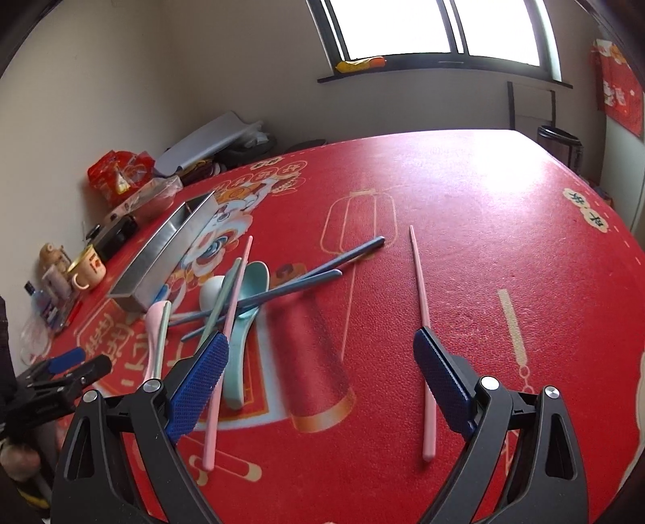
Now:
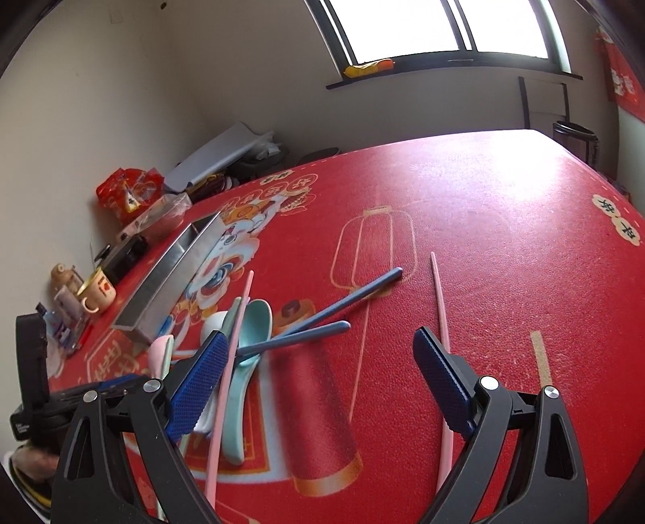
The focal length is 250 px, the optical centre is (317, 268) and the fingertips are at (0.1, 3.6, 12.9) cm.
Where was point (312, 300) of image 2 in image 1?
[304, 263]
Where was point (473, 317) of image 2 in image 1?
[446, 276]
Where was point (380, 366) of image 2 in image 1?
[366, 313]
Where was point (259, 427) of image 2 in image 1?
[258, 373]
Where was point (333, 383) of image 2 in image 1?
[325, 329]
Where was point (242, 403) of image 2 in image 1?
[242, 351]
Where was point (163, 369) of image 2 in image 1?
[160, 331]
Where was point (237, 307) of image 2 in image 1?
[237, 267]
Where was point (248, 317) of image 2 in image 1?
[247, 276]
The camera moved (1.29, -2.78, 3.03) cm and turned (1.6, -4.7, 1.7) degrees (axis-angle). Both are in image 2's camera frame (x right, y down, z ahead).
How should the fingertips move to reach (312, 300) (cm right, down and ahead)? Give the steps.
Match in image 1: (304, 263)
Lens distortion: small
Without the rotation = (304, 263) rotated by (-1.6, 4.7, -1.7) degrees = (324, 270)
Parallax in y = 270 - 300 = -30 px
Pixels from centre = 270 - 268 = 2 px
Depth = (focal length · move down - pixels from centre · move ahead) / parallax = (250 · (-2.78) - 2 · 3.03) / (-30) = (-695 - 6.06) / (-30) = -701.06 / (-30) = 23.4 cm
Right of the camera = (x - centre x) · depth / focal length = (312 - 317) · 23.4 / 250 = -0.5 cm
Down from the camera = (y - centre y) · depth / focal length = (300 - 268) · 23.4 / 250 = 3.0 cm
From the fingertips = (right, down, depth) - fingertips = (-0.5, 3.0, 23.4) - (0.1, 3.6, 12.9) = (-0.6, -0.6, 10.5) cm
Would closing now pinch that exact spot? no
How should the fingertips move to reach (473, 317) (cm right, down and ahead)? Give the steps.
Match in image 1: (446, 276)
Lens distortion: too large to triangulate
Depth ≈ 15.8 cm
Right of the camera ≈ 11.6 cm
Down from the camera ≈ 3.7 cm
From the fingertips = (right, down, depth) - fingertips = (11.6, 3.7, 15.8) - (0.1, 3.6, 12.9) = (11.5, 0.1, 2.9) cm
Would closing now pinch that exact spot? no
